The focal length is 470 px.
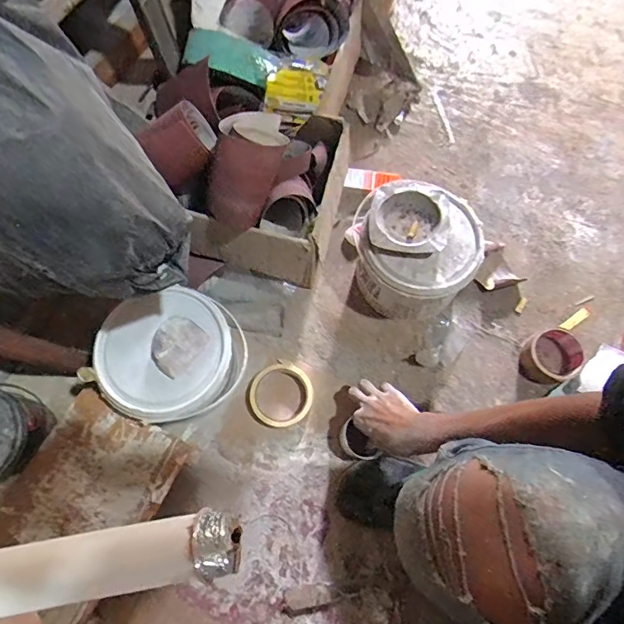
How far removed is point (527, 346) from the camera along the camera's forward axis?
2.546ft

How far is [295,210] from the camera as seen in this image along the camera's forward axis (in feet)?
2.175

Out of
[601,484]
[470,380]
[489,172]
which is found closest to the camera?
[601,484]

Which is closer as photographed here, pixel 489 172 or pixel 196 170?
pixel 196 170

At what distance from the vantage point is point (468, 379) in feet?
2.518

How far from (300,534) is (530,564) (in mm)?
497

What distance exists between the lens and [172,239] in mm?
472

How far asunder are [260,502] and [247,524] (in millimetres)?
35

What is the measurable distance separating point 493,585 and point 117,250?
0.384 metres

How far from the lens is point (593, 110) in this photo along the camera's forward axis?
101.5 cm

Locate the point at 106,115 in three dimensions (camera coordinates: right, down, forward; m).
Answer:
(-0.187, -0.178, 0.424)

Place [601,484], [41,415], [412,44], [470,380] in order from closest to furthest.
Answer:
[601,484], [41,415], [470,380], [412,44]

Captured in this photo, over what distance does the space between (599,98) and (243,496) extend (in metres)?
1.113

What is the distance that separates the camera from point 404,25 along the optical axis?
1.027 meters

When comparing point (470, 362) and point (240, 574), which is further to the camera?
point (470, 362)

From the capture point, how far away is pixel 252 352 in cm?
75.8

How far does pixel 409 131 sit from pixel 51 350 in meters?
0.754

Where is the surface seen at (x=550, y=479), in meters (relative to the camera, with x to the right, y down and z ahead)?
(0.138, 0.097, 0.269)

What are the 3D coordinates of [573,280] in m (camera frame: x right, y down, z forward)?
(0.474, -0.058, 0.845)

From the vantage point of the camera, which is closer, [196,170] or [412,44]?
[196,170]

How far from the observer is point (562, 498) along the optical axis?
0.852 ft

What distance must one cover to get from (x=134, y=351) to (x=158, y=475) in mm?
167

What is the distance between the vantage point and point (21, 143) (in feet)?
1.167
